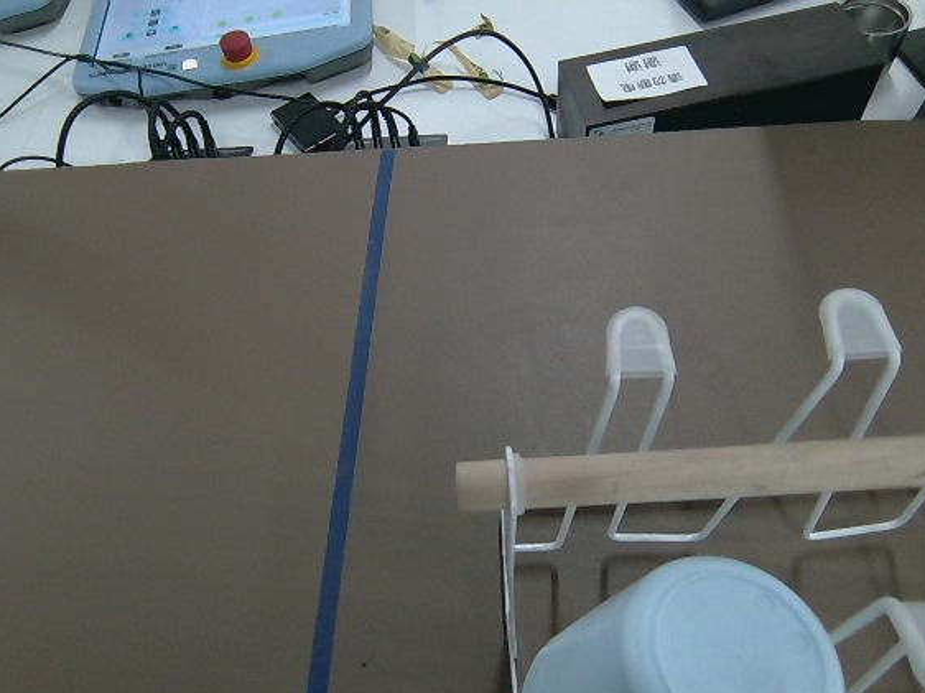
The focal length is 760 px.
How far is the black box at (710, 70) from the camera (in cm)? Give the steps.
Physical size ~ 23.3 cm
Opposite edges: (559, 80), (881, 59)
Size in pixels = sqrt((881 - 559)**2 + (80 - 59)**2) = 323 px
Distance = focal length * physical size / size in pixels = 760 * 23.3 / 323 = 54.8 cm
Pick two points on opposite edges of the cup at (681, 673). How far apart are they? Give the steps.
Physical size ~ 9.3 cm
Opposite edges: (529, 673), (840, 673)
Size in pixels = 840 - 529 = 311 px
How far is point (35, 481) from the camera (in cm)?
42.7
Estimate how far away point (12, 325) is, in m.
0.487
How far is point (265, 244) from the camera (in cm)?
49.5
